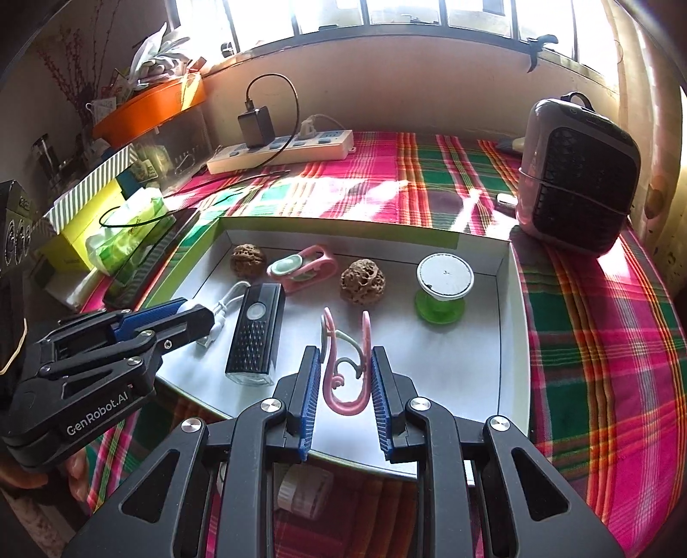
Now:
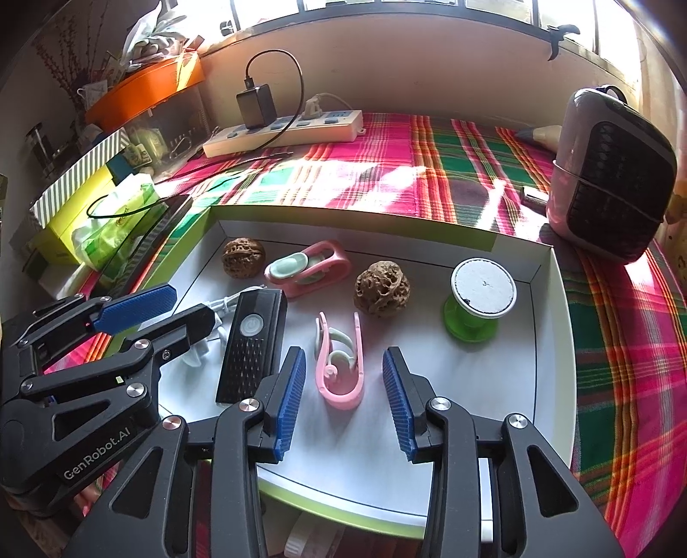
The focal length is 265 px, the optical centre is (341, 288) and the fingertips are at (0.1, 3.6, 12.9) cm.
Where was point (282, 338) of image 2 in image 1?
[281, 322]
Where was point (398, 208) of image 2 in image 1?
[381, 218]
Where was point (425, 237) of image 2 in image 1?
[401, 239]
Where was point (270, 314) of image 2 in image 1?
[271, 303]
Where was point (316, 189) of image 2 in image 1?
[310, 202]
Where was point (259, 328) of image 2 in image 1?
[263, 313]
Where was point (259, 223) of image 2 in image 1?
[260, 232]
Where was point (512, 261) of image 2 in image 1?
[476, 257]
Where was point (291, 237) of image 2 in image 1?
[288, 243]
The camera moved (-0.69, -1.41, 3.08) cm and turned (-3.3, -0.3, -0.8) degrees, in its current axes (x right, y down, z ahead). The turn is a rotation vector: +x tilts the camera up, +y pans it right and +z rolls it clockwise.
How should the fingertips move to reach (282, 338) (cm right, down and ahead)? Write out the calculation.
Match in image 1: (281, 322)
Lens distortion: small
Corrected for the turn = (281, 322) rotated by (3.3, 0.3, 0.8) degrees = (282, 306)
Disparity in y = 306 - 338 = -32 px
Pixels from centre = 306 - 288 = 18 px
Depth = (focal length * move down - pixels from centre * move ahead) / disparity = (265 * (-1.41) - 18 * 3.08) / (-32) = (-373.65 - 55.44) / (-32) = -429.09 / (-32) = 13.4 cm
Right of the camera = (x - centre x) * depth / focal length = (282 - 341) * 13.4 / 265 = -3.0 cm
Down from the camera = (y - centre y) * depth / focal length = (338 - 288) * 13.4 / 265 = 2.5 cm
From the fingertips = (right, down, depth) - fingertips = (-3.0, 2.5, 13.4) - (0.1, 3.6, 12.9) = (-3.1, -1.1, 0.5) cm
Between the fingers? maybe
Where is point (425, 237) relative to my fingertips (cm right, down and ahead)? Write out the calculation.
Match in image 1: (401, 239)
Lens distortion: too large to triangulate
Depth: about 14.5 cm
Right of the camera: about 4.8 cm
Down from the camera: about -2.9 cm
From the fingertips = (right, down, depth) - fingertips = (4.8, -2.9, 14.5) - (0.1, 3.6, 12.9) = (4.7, -6.5, 1.6) cm
Between the fingers? no
